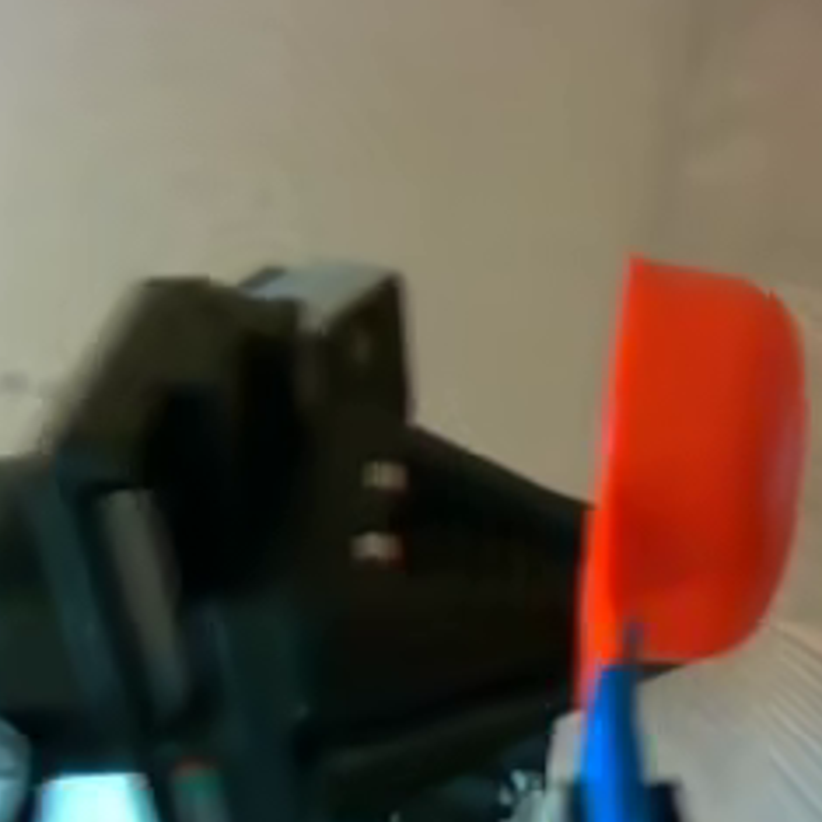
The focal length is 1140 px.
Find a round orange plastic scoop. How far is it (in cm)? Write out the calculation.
Location: (690, 529)
Endpoints: (669, 662), (730, 278)
Size in the image = sqrt((730 - 669)**2 + (662 - 278)**2) = 389 px
Physical size ~ 5.3 cm
Distance = focal length * physical size / size in the image = 1140 * 5.3 / 389 = 15.5 cm
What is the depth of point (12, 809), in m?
0.183
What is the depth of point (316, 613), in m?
0.159
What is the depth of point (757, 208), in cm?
69.6
